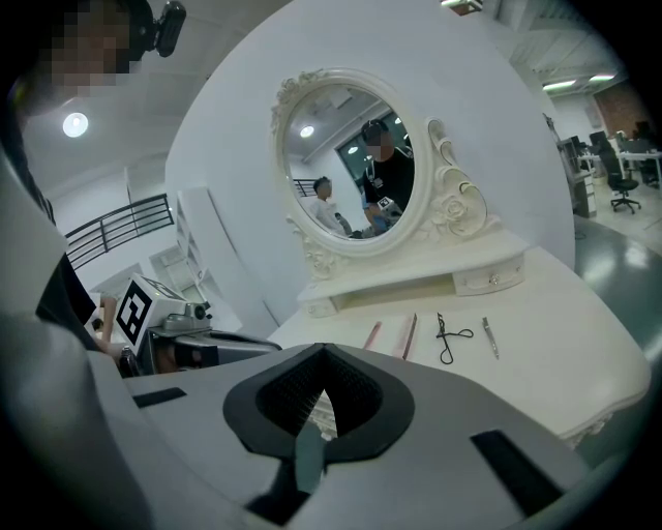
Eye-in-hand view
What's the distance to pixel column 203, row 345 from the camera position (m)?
0.108 meters
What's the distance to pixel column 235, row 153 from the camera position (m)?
0.720 meters
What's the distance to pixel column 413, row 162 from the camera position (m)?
0.350 meters
